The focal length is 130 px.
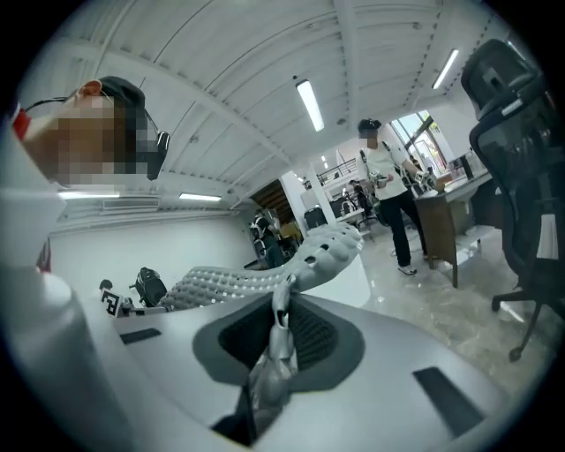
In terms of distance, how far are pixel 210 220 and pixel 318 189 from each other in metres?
3.993

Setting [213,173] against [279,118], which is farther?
[213,173]

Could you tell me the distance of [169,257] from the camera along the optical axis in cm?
293.0

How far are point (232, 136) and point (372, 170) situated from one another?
3.029 m

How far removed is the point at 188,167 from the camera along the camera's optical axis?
2698 mm

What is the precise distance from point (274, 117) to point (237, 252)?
4.667 metres

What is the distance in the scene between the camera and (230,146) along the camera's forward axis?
2.948m

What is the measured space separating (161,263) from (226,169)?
3262 millimetres

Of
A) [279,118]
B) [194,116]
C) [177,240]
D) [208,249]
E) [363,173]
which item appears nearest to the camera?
[363,173]

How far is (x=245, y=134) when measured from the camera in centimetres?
285.5

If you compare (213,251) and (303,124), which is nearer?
(303,124)

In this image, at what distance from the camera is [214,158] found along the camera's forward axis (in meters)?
2.999

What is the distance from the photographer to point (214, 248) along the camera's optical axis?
14.070 ft

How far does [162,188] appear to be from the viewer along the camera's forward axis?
260.7cm

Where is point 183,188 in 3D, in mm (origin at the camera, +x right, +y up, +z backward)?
(-2821, 1075, -3110)

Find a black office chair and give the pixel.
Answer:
(521, 177)

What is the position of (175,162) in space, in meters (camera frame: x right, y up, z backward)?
(-2.446, 1.438, -2.315)

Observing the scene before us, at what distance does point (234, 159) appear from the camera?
11.539 ft
